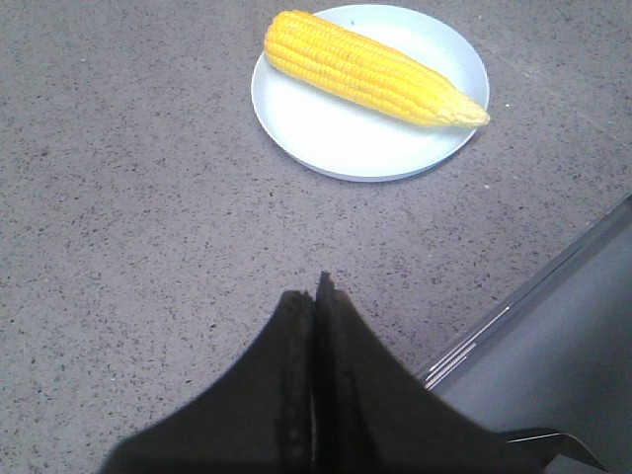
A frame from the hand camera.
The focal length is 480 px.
depth check: the spot at (71, 264) beyond the spot at (223, 21)? Answer yes or no.
no
camera to the spot at (531, 36) distance pls
In cm, please.
around 42.9 centimeters
Next: depth of the spot at (217, 114) minus depth of the spot at (144, 435). In cm, please.
around 33.5 centimeters
how far away is the spot at (382, 299) from the camera in this shot
In cm, please.
around 30.9 centimeters
Work out how far the spot at (545, 121) is from the camera's viewpoint. In cm, please.
around 37.9 centimeters
Calculate the distance from the spot at (382, 299) to the spot at (223, 21). In cm, please.
around 30.6 centimeters
Estimate the distance that separates the spot at (545, 121) and the spot at (144, 435). In cm, please.
around 38.8 centimeters
